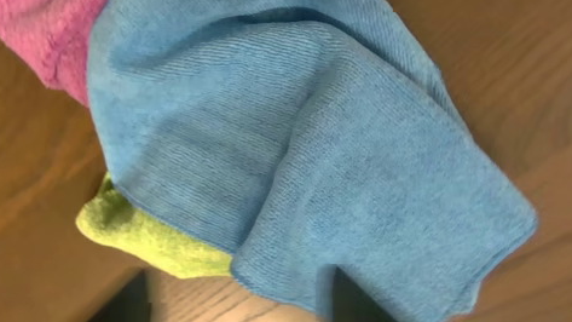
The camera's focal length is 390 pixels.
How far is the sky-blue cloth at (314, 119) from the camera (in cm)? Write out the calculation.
Physical size: about 16.8 cm
Edges: (220, 248), (394, 12)
Size in the image = sqrt((394 - 220)^2 + (248 - 12)^2) = 293 px
Distance from the camera = focal length * physical size / size in the image = 390 * 16.8 / 293 = 22.4 cm
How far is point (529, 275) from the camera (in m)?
0.254
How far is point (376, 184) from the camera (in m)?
0.222
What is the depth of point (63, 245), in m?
0.304
